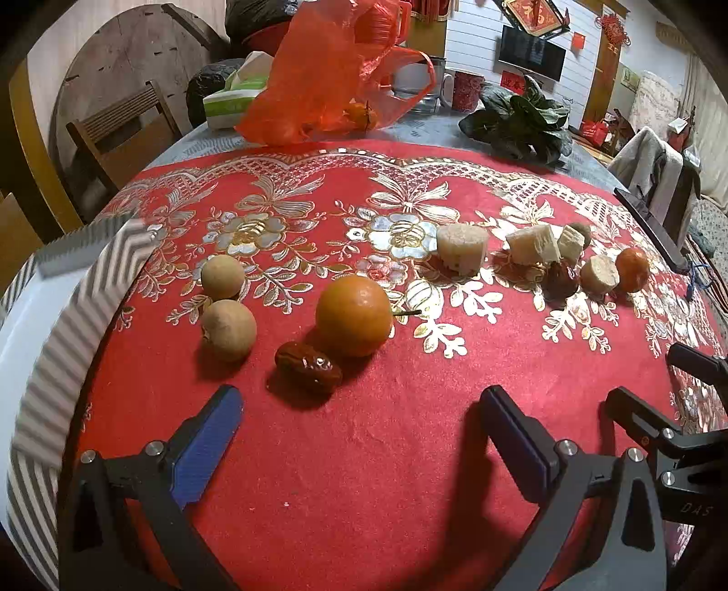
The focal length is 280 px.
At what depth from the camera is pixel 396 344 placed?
0.425 feet

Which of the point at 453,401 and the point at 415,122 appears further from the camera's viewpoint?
the point at 415,122

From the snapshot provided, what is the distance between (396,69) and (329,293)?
34.4 cm

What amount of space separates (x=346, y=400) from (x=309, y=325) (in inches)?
1.67

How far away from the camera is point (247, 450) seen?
0.324 ft

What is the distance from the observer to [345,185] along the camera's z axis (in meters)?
0.213

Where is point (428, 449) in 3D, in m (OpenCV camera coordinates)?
(0.027, 0.058, 0.100)

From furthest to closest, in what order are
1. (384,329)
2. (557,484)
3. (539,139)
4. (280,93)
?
(539,139), (280,93), (384,329), (557,484)

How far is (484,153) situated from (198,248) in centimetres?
32.2

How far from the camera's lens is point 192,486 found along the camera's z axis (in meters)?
0.061

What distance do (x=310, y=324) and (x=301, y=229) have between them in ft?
0.247

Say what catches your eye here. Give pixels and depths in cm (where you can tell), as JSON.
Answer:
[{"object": "red plastic bag", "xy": [328, 82], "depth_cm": 20.9}, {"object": "red date", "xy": [308, 366], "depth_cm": 10.5}, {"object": "small orange", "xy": [633, 269]}, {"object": "red embroidered cloth", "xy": [364, 455], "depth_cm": 10.0}]

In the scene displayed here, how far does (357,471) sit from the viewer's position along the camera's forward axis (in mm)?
95

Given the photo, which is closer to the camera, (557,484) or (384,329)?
(557,484)

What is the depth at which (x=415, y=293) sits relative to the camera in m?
0.147

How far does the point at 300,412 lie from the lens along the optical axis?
110mm

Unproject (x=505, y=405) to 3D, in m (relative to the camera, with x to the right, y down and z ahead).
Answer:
(0.053, 0.037, 0.089)

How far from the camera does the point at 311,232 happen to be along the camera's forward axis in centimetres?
17.7
